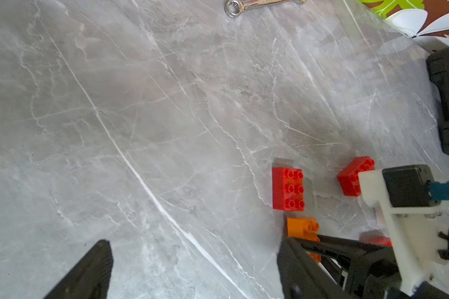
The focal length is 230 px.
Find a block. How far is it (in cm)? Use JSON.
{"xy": [347, 179], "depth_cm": 33.2}
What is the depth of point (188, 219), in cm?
23.6
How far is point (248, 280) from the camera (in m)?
0.25
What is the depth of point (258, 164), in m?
0.29
